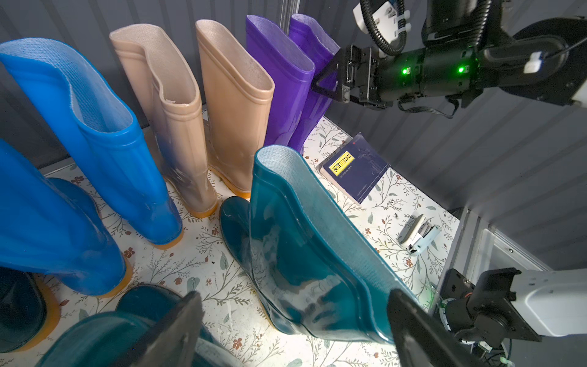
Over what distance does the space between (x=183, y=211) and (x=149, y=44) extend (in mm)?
273

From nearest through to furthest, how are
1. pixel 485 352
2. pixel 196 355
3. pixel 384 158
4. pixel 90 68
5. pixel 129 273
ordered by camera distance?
pixel 196 355 → pixel 90 68 → pixel 129 273 → pixel 485 352 → pixel 384 158

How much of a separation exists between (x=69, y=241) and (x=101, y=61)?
37.0 cm

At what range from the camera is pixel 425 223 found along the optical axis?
500mm

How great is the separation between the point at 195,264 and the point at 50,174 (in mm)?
344

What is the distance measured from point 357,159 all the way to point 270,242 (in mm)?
435

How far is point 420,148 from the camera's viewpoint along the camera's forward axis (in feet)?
1.919

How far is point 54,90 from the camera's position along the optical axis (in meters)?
0.203

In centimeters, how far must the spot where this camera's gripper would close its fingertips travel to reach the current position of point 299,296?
12.5

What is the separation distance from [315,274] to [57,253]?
24.5 centimetres

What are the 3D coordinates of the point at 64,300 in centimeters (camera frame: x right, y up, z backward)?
(-34.2, -16.4, -30.5)

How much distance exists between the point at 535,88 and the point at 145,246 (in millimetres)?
549

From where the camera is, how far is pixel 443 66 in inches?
9.08

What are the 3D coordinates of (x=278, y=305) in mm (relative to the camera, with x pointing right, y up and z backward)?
(-19, -149, -266)

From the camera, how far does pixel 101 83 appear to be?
189mm

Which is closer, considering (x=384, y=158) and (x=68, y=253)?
(x=68, y=253)

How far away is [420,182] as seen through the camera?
63.7 cm

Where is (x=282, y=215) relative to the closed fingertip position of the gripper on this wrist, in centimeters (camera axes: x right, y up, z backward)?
(-0.9, 2.4, -8.1)

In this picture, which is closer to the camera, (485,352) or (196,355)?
(196,355)

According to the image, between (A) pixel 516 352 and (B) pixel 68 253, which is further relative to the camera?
(A) pixel 516 352

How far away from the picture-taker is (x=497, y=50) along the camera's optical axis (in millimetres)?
190

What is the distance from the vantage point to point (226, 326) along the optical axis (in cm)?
32.8

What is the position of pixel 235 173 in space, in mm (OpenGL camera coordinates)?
(-113, 17, -403)

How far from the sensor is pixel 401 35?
27.3 centimetres

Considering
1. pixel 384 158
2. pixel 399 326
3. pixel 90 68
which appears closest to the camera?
pixel 399 326

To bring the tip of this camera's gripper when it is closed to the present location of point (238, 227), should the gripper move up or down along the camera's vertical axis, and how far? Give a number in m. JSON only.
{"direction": "down", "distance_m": 0.025}

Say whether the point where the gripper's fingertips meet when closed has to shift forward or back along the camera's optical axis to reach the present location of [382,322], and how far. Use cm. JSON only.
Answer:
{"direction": "forward", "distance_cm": 3.5}
